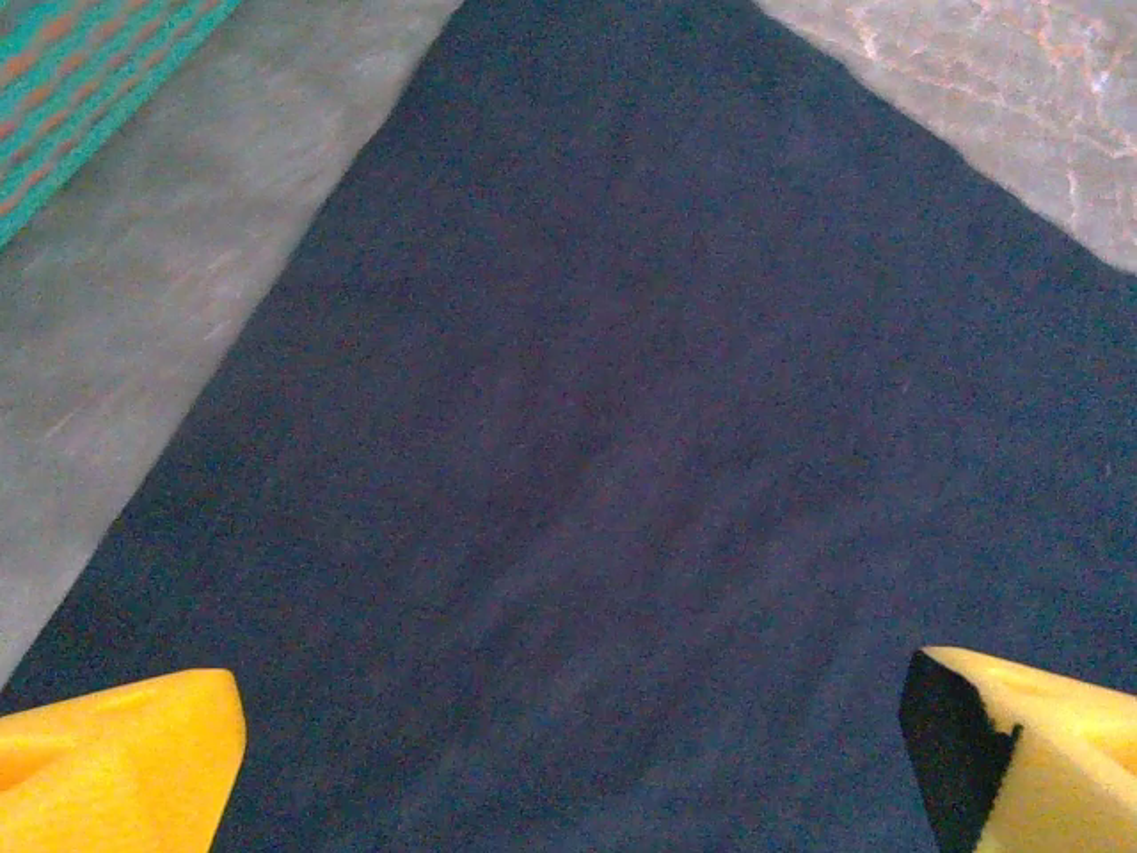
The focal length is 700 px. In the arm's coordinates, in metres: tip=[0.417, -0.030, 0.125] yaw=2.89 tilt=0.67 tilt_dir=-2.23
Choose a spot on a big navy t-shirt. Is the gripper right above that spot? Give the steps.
Big navy t-shirt: pixel (622, 446)
Spot straight below the gripper: (460, 609)
Gap right in the picture ~ 0.050 m
Gap up in the picture ~ 0.048 m
Picture right, in the arm's axes = (cos(yaw), sin(yaw)) = (cos(2.89), sin(2.89)) = (-0.969, 0.249)
Picture up, in the arm's axes = (-sin(yaw), cos(yaw)) = (-0.249, -0.969)
Move = gap right * picture right + gap up * picture up = 0.050 * (-0.969, 0.249) + 0.048 * (-0.249, -0.969) = (-0.060, -0.034) m
Goal = tip + move = (0.417, -0.030) + (-0.060, -0.034) = (0.357, -0.064) m
Distance to move = sqrt((-0.060)**2 + (-0.034)**2) = 0.069 m
Lined up (within 0.02 m)? 0.069 >= 0.02, so no
